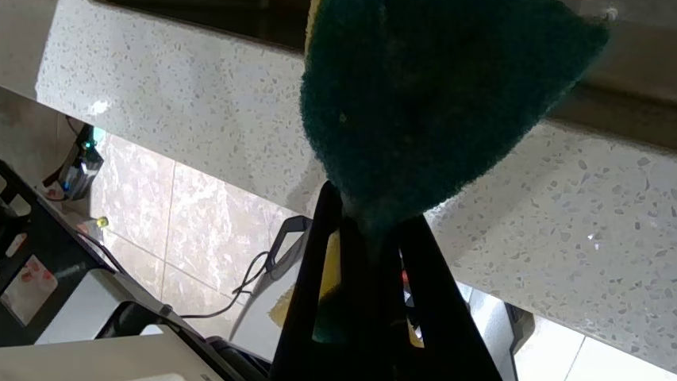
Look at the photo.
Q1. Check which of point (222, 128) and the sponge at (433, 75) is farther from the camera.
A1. point (222, 128)

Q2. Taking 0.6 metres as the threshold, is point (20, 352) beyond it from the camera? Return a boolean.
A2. false

